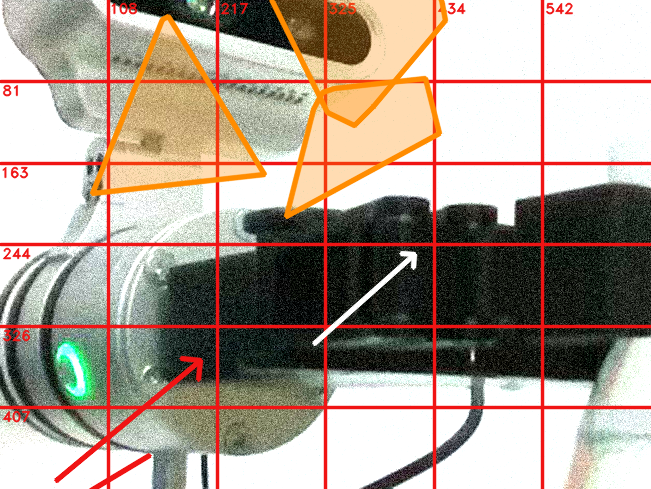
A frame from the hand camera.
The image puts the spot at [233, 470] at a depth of 757 millimetres.
